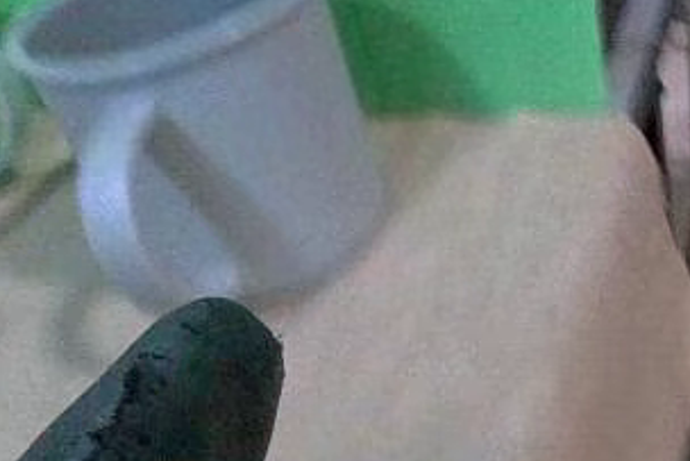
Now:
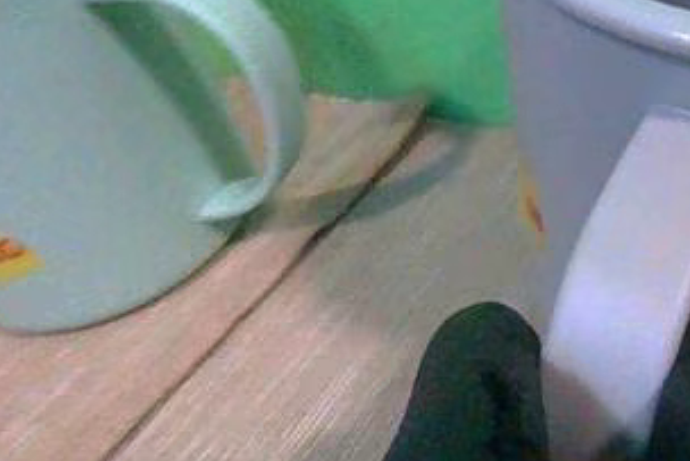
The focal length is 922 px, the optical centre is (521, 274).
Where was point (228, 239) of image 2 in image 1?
out of view
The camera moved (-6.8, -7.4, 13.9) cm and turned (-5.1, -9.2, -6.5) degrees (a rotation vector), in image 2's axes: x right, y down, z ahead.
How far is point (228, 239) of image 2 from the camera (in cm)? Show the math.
Match in image 1: out of view, so can't triangulate
Depth by eye ~ 23.2 cm
